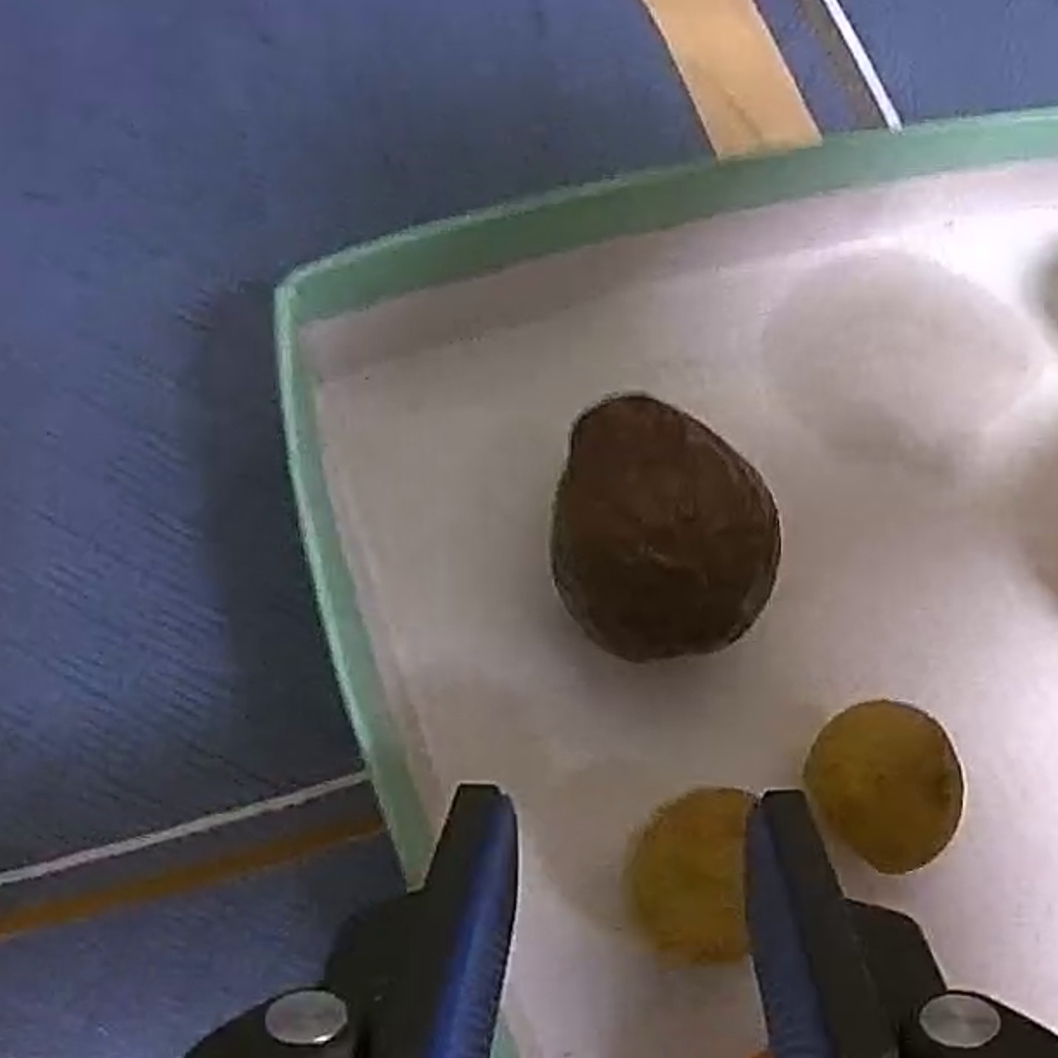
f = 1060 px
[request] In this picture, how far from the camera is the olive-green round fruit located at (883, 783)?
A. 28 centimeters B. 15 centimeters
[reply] B
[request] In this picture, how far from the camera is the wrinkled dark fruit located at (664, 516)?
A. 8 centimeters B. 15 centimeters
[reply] B
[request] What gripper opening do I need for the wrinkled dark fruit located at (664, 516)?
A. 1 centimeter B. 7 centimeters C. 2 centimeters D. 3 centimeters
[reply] D
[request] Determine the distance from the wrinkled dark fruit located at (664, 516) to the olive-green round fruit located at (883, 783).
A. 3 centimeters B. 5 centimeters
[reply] B
